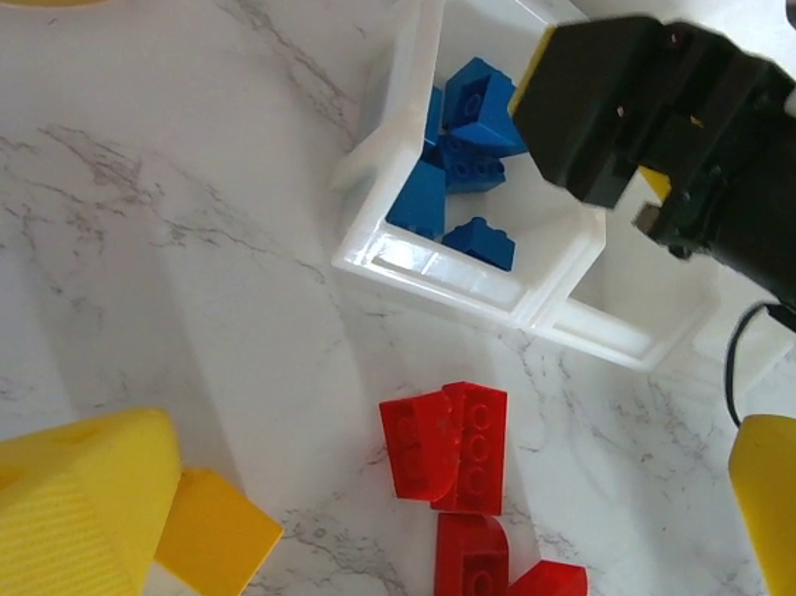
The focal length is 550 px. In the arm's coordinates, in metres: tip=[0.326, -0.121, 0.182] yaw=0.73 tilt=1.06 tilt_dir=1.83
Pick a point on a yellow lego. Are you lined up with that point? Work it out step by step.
Yellow lego: at (217, 538)
Spot straight below the gripper: (208, 457)
Error right in the image ~ 0.007 m
Error up in the image ~ -0.027 m
Image right, in the arm's axes = (cos(yaw), sin(yaw)) = (cos(0.73), sin(0.73)) = (0.745, 0.667)
Image up, in the arm's axes = (-sin(yaw), cos(yaw)) = (-0.667, 0.745)
Move = error right * image right + error up * image up = 0.007 * (0.745, 0.667) + (-0.027) * (-0.667, 0.745) = (0.023, -0.015) m
Target = tip + move = (0.326, -0.121) + (0.023, -0.015) = (0.349, -0.136) m
Distance to move = sqrt(0.023**2 + (-0.015)**2) = 0.027 m
Lined up (within 0.02 m)? 0.027 >= 0.02, so no
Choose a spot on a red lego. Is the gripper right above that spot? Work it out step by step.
Red lego: at (471, 555)
Spot straight below the gripper: (208, 457)
Error right in the image ~ 0.129 m
Error up in the image ~ -0.039 m
Image right, in the arm's axes = (cos(yaw), sin(yaw)) = (cos(0.73), sin(0.73)) = (0.745, 0.667)
Image up, in the arm's axes = (-sin(yaw), cos(yaw)) = (-0.667, 0.745)
Move = error right * image right + error up * image up = 0.129 * (0.745, 0.667) + (-0.039) * (-0.667, 0.745) = (0.122, 0.057) m
Target = tip + move = (0.326, -0.121) + (0.122, 0.057) = (0.448, -0.064) m
Distance to move = sqrt(0.122**2 + 0.057**2) = 0.135 m
Lined up (within 0.02 m)? 0.135 >= 0.02, so no
